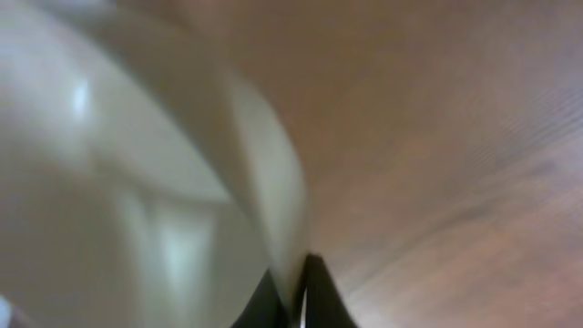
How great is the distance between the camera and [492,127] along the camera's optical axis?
0.714ft

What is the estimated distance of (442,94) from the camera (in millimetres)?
225

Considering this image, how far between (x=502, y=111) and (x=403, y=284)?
0.17 metres

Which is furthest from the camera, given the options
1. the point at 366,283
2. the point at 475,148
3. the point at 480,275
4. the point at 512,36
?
the point at 366,283

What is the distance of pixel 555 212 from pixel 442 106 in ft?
0.37

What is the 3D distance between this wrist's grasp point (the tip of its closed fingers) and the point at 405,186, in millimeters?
190

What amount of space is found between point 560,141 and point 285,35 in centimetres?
22.3

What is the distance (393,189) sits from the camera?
0.26 meters

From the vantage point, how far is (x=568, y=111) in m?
0.20

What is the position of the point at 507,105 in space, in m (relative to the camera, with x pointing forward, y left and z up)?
(0.210, -0.157, 0.041)

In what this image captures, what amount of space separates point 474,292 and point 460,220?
0.07 metres

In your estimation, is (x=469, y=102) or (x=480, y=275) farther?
(x=480, y=275)

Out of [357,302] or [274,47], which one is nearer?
[274,47]

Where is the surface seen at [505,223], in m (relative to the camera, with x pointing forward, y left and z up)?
(0.233, -0.172, -0.048)

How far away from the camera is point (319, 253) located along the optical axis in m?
0.31

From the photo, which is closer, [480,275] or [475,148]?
[475,148]

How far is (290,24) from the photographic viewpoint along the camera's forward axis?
10.05 inches

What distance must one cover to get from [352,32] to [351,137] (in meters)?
0.09

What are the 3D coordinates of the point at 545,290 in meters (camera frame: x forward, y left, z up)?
(0.235, -0.205, -0.102)

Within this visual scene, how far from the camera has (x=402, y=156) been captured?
0.817 ft

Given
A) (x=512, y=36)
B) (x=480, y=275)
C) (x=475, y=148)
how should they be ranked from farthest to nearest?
(x=480, y=275), (x=475, y=148), (x=512, y=36)

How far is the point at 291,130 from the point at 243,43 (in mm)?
94

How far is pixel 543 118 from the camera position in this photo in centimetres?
20.4

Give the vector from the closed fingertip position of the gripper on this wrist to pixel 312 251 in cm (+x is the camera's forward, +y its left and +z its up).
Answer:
(21.6, -2.5, -5.8)

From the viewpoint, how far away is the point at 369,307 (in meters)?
0.30

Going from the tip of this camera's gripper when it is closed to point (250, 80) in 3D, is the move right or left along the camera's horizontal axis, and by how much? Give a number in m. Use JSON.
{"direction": "left", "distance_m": 0.036}

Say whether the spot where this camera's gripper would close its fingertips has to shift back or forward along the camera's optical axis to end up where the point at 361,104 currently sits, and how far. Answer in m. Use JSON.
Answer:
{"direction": "forward", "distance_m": 0.156}
